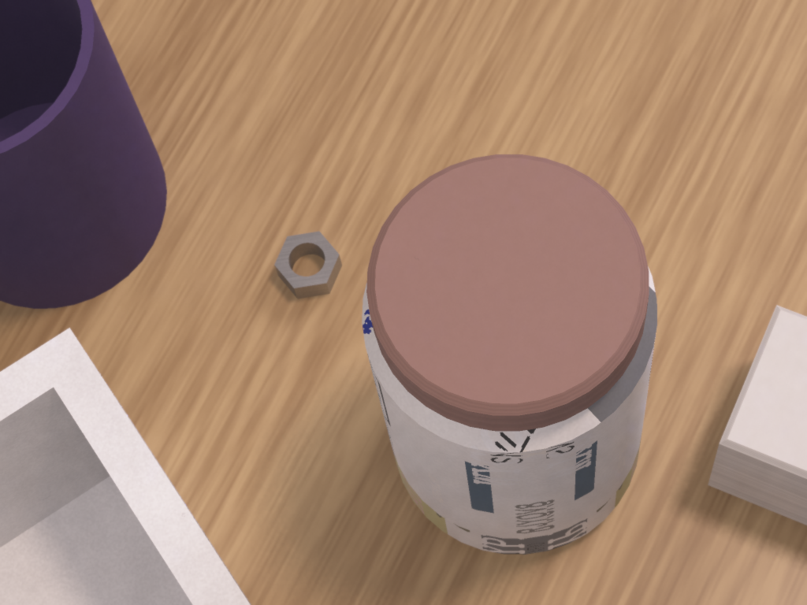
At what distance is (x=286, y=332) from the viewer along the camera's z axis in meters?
0.54

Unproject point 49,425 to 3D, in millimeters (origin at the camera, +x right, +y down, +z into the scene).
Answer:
(-88, 31, 479)

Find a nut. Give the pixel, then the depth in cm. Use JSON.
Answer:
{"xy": [301, 249], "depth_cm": 54.7}

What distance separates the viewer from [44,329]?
54.9 centimetres

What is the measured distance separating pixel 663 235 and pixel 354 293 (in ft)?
0.29

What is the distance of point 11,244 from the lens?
1.667ft

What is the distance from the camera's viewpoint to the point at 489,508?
0.47 m

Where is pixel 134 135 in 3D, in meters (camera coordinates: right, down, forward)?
(-0.072, -0.045, 0.518)

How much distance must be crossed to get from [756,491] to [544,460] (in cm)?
9.6

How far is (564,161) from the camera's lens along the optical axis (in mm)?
557

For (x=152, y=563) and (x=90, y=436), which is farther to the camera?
(x=152, y=563)

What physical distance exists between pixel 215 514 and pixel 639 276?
16.3 cm

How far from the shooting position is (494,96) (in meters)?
0.57

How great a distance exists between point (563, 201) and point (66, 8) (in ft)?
0.52

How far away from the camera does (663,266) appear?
54.3 cm

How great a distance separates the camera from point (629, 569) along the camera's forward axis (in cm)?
51.2

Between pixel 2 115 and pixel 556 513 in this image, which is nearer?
pixel 556 513

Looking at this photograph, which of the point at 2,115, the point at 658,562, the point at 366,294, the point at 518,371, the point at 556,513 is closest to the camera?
the point at 518,371
